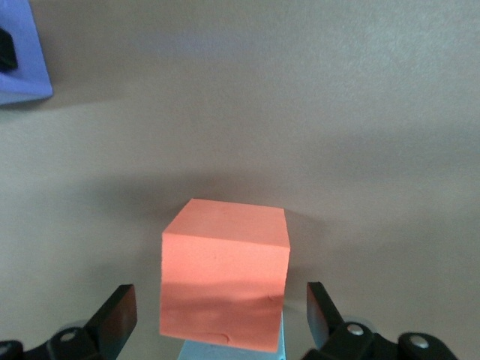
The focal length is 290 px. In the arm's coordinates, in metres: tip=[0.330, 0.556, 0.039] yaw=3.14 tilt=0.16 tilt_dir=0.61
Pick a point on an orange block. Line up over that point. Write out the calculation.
Orange block: pixel (226, 274)
Spot straight below the gripper: (222, 286)
Gap right in the image ≈ 0.008 m
Gap up in the image ≈ 0.026 m
Image right, in the arm's axes = (cos(yaw), sin(yaw)) = (cos(3.14), sin(3.14)) = (-1.000, 0.002)
Image up, in the arm's axes = (-sin(yaw), cos(yaw)) = (-0.002, -1.000)
Move = gap right × image right + gap up × image up = 0.008 × (-1.000, 0.002) + 0.026 × (-0.002, -1.000) = (-0.008, -0.026) m
Target = tip + move = (0.330, 0.556) + (-0.008, -0.026) = (0.322, 0.530) m
Length of the move = √((-0.008)² + (-0.026)²) = 0.027 m
Already lined up (within 0.02 m)? 0.027 ≥ 0.02, so no
